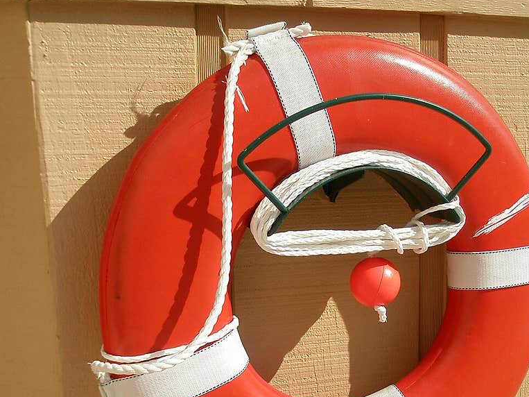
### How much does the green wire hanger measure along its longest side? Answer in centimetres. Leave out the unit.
33.5

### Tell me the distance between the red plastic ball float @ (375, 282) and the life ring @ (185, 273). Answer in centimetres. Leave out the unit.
24.0

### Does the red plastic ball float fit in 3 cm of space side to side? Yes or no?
No.

